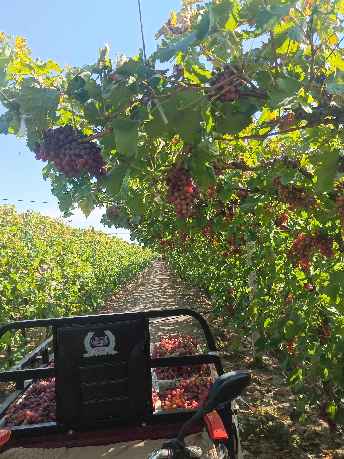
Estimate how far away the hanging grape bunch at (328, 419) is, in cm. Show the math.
Edges: (321, 402), (335, 433)
True size ≈ 35.0 cm
Apparent size = √((335 − 321)² + (433 − 402)²) = 34 px
Focal length ≈ 320 px
Distance from the camera = focal length × true size ÷ apparent size = 320 × 35.0 ÷ 34 = 329.4 cm
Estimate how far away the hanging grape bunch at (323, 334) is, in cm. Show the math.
Edges: (322, 325), (322, 345)
True size ≈ 22.1 cm
Apparent size = 345 − 325 = 20 px
Distance from the camera = focal length × true size ÷ apparent size = 320 × 22.1 ÷ 20 = 353.6 cm
